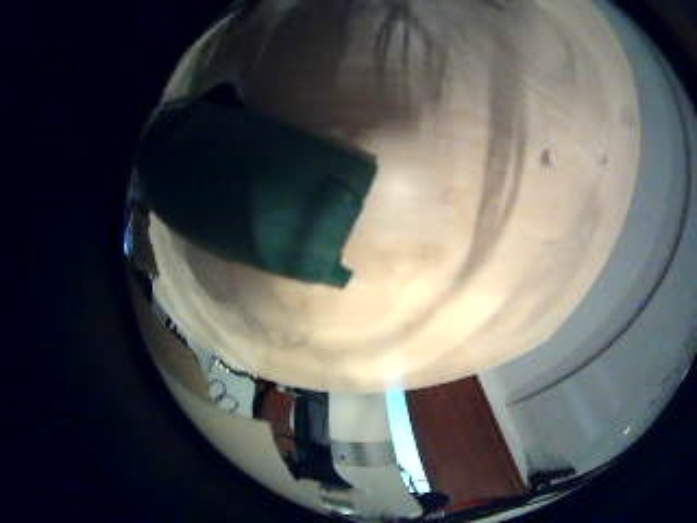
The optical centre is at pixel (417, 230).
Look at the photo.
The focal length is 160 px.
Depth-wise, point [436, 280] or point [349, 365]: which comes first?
Point [436, 280].
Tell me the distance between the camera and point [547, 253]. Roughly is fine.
3 inches.
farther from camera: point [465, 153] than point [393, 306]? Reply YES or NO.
NO.
